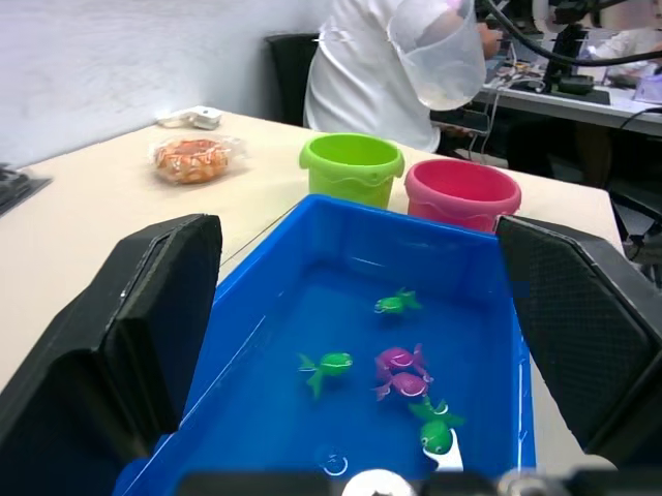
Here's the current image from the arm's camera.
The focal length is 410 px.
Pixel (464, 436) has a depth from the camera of 22.5 centimeters.
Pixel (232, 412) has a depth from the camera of 23.5 centimeters.
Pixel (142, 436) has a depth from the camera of 6.4 centimeters.
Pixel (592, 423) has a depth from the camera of 6.5 centimeters.
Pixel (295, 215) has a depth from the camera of 32.1 centimeters.
